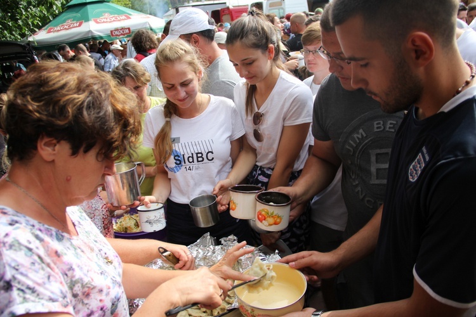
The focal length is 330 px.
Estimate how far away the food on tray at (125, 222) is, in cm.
261.3
